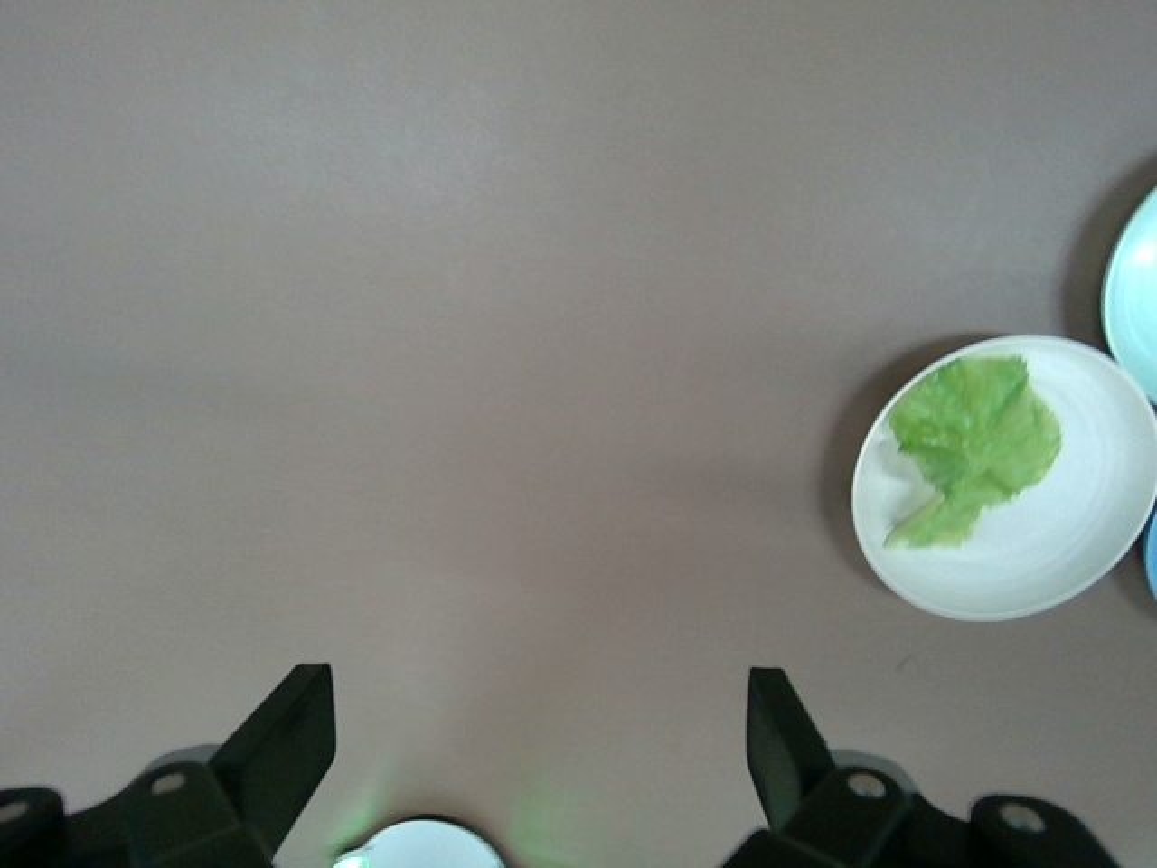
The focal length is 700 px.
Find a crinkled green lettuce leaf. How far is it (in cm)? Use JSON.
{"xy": [973, 425], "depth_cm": 52.4}
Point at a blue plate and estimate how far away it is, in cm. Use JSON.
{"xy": [1130, 279], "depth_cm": 49.6}
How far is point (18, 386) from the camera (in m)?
0.572
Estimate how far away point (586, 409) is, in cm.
55.4
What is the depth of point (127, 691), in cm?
65.0
